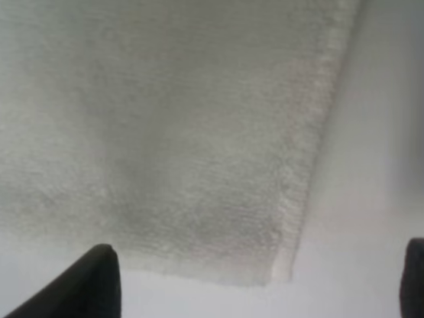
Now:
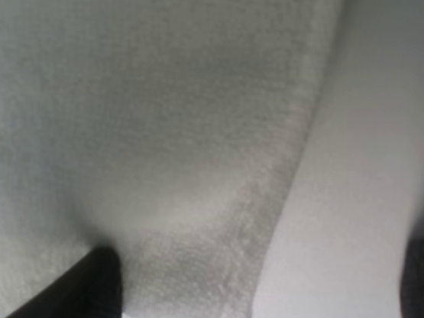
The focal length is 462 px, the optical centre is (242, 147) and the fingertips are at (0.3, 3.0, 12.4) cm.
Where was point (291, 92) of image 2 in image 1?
[319, 58]
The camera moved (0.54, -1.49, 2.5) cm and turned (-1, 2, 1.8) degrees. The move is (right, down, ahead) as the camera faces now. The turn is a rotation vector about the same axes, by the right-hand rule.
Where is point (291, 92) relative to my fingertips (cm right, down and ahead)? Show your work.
Match in image 1: (319, 58)
Lens distortion: small
With the camera's turn undone = (319, 58) rotated by (1, -2, -1.8) degrees = (300, 48)
Shift in y = 48 - 92 = -44 px
Pixels from centre = 48 - 147 = -99 px
Depth = (focal length · move down - pixels from centre · move ahead) / shift = (462 · (-1.49) - (-99) · 2.5) / (-44) = (-688.38 - (-247.5)) / (-44) = -440.88 / (-44) = 10.0 cm
Right of the camera = (x - centre x) · depth / focal length = (291 - 242) · 10.0 / 462 = 1.1 cm
Down from the camera = (y - centre y) · depth / focal length = (92 - 147) · 10.0 / 462 = -1.2 cm
From the fingertips = (right, down, depth) - fingertips = (1.1, -1.2, 10.0) - (0.3, 3.0, 12.4) = (0.8, -4.2, -2.4) cm
Is that point where the fingertips would close? no
